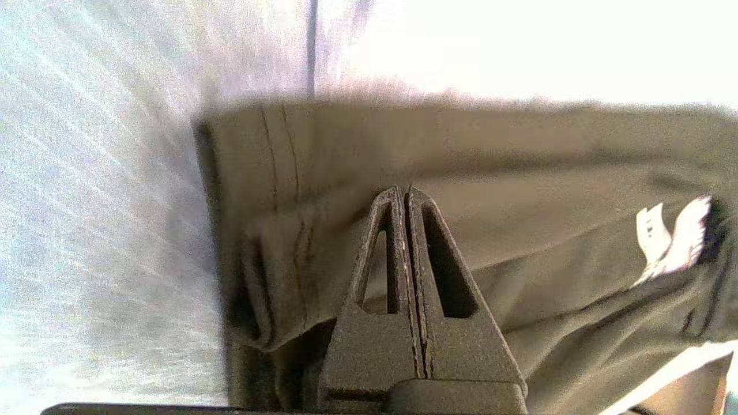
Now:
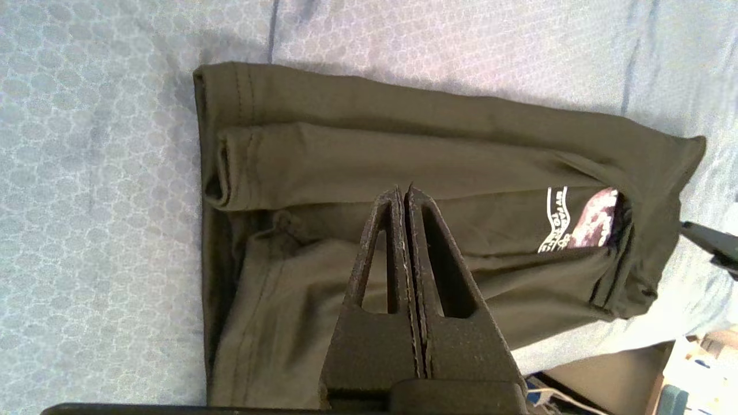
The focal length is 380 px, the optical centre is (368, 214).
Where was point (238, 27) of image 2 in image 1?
[257, 40]
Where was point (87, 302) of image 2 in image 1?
out of view
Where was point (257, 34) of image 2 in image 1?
[288, 49]
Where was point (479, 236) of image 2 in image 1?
[579, 286]
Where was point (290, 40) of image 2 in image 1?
[339, 54]
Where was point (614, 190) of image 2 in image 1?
[708, 197]
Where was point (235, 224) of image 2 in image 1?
[277, 349]
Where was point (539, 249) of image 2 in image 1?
[636, 283]
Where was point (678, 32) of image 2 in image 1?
out of view
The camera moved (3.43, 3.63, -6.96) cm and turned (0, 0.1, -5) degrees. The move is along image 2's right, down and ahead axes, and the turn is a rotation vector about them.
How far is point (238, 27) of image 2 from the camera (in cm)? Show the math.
Match in image 1: (257, 40)
Lens distortion: small
With the camera's turn undone = (257, 40) rotated by (0, -0.1, 5) degrees = (272, 31)
Disparity in x = 272 − 238 = 34 px
Pixels from centre = 272 − 368 = -96 px
Depth = (focal length × move right − pixels from centre × move ahead) ÷ disparity = (380 × 3.43 − (-96) × (-6.96)) ÷ 34 = (1303.4 − 668.16) ÷ 34 = 635.24 ÷ 34 = 18.7 cm
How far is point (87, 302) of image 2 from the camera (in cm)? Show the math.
Match in image 1: out of view, so can't triangulate
Depth by eye ≈ 17.0 cm
